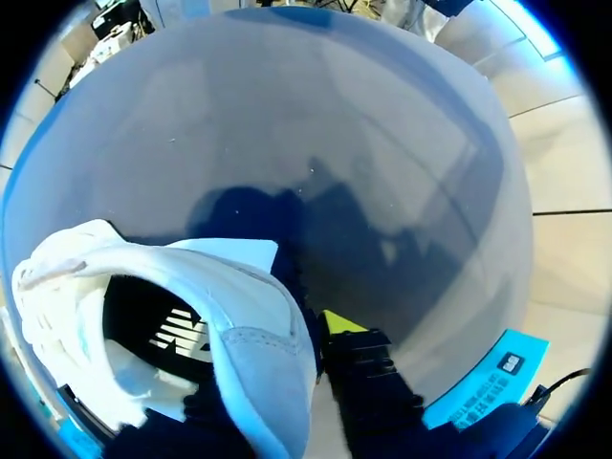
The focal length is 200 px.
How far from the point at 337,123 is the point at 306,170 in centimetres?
5.3

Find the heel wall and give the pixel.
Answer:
[263, 349]

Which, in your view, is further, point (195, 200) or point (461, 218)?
point (461, 218)

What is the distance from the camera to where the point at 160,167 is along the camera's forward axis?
0.12 meters

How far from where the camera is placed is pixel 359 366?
66mm

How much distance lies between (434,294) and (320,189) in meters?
0.16

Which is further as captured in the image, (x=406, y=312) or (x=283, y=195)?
(x=406, y=312)

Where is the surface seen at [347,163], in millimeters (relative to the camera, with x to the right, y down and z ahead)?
(35, -57, 154)

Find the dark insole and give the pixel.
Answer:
(157, 325)

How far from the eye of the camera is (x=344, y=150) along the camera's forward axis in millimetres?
154

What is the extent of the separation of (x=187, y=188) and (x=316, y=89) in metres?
0.14

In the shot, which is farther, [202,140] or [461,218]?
[461,218]

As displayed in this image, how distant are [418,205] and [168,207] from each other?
0.21 meters

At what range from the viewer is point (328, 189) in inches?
5.94

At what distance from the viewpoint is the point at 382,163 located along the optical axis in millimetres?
161

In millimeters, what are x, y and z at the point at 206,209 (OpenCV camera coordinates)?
(-71, -17, 132)

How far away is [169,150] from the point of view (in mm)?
125

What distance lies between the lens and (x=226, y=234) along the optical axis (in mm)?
135

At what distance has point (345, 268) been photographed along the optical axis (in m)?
0.15
